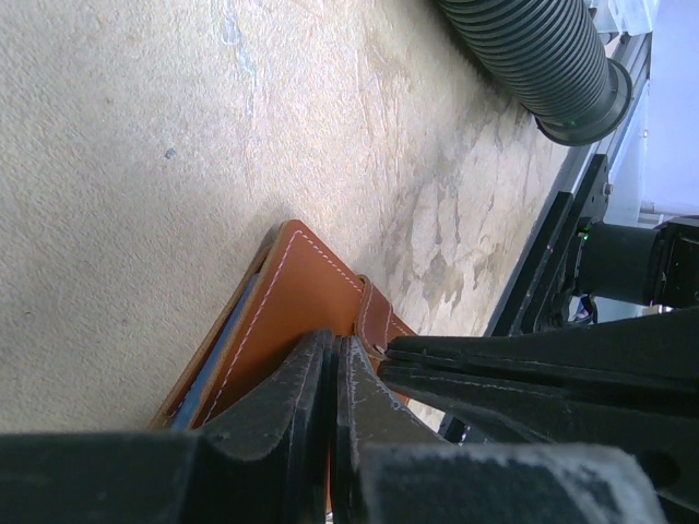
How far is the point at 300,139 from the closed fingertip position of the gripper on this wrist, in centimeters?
6.5

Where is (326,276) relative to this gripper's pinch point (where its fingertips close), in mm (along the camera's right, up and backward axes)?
(-2, 21, -5)

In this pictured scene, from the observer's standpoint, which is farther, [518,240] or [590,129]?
[518,240]

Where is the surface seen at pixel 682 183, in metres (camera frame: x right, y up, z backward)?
(0.450, 0.106, -0.621)

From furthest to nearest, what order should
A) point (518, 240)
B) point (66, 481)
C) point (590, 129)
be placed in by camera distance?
1. point (518, 240)
2. point (590, 129)
3. point (66, 481)

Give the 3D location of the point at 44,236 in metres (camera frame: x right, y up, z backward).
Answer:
(-0.063, 0.005, -0.098)

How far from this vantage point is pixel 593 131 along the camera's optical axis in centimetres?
26.8

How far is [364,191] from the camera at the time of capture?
17.8 cm

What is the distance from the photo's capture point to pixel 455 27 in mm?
190

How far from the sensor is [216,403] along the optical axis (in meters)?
0.123

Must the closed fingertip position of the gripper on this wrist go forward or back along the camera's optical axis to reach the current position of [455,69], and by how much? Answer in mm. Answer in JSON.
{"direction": "forward", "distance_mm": 67}

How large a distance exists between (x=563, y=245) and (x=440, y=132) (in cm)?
20.5

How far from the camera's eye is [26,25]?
8.9 cm

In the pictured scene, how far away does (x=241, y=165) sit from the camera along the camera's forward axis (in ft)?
0.436

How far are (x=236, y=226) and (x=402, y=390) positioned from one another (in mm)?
74

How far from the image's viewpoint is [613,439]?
10.6 centimetres

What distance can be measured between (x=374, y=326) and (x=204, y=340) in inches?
2.54

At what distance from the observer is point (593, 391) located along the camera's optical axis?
116mm

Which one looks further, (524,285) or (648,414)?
(524,285)

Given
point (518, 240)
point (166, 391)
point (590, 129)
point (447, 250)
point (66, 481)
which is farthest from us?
point (518, 240)

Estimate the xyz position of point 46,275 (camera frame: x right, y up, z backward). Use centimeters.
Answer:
(-6.4, -0.3, -9.9)

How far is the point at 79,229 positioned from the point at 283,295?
5.6cm

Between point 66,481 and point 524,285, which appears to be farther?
point 524,285

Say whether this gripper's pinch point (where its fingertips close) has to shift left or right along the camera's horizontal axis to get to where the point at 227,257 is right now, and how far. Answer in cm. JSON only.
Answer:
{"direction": "left", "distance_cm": 3.0}

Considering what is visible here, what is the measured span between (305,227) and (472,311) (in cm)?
17.1

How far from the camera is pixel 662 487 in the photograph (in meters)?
0.096

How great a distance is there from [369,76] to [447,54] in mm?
58
